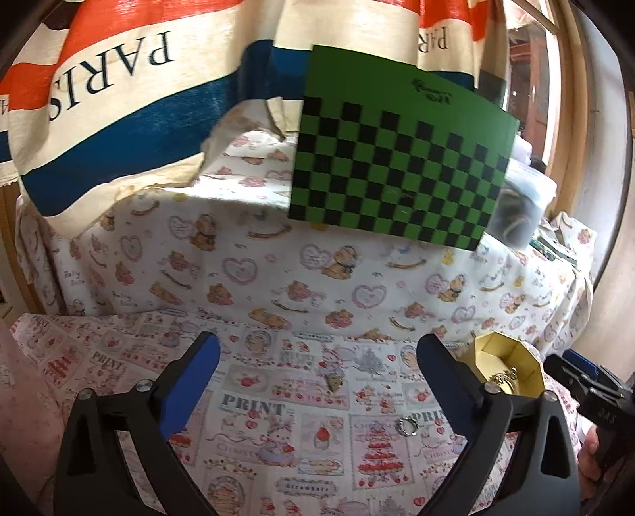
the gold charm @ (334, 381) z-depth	21.7 centimetres
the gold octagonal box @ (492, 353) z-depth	26.2 centimetres
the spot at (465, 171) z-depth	15.2 centimetres
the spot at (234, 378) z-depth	19.9 centimetres
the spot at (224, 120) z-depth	13.7 centimetres
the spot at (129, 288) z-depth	23.9 centimetres
